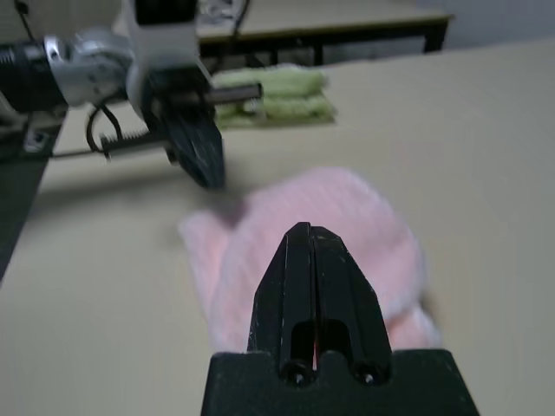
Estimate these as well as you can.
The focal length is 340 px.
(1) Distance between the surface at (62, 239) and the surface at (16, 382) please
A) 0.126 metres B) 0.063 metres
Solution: A) 0.126 metres
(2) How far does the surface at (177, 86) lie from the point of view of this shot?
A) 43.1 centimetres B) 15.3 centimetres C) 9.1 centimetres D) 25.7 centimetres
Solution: D) 25.7 centimetres
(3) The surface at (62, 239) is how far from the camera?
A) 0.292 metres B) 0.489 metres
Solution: A) 0.292 metres
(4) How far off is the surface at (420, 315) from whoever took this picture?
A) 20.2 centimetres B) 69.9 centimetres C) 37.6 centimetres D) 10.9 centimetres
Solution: A) 20.2 centimetres
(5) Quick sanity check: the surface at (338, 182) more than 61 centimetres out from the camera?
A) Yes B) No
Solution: B) No
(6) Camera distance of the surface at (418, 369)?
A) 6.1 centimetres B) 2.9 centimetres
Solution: A) 6.1 centimetres
